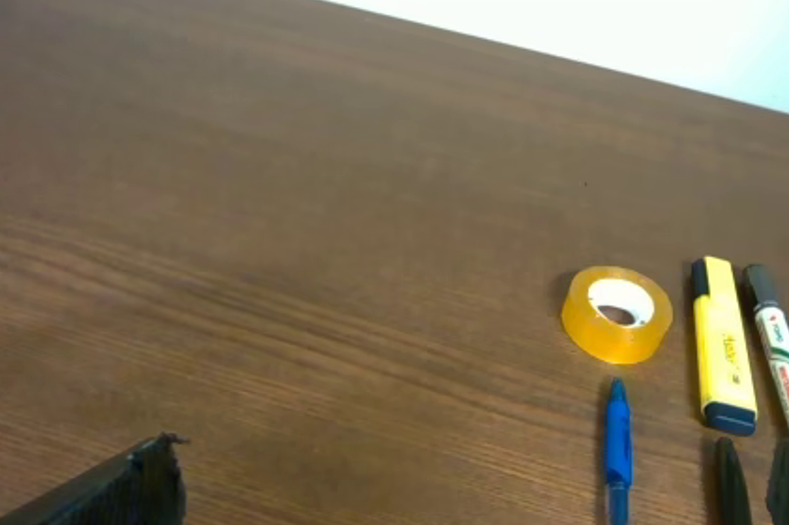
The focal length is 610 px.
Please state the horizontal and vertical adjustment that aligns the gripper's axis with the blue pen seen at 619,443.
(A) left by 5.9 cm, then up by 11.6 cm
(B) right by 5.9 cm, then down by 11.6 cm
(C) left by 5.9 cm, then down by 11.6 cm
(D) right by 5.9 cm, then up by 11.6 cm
B
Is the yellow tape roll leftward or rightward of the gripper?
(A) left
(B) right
B
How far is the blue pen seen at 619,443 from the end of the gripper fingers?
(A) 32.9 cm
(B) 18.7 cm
B
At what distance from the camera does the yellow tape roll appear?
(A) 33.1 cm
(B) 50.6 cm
A
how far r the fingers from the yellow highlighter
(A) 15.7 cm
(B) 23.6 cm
B
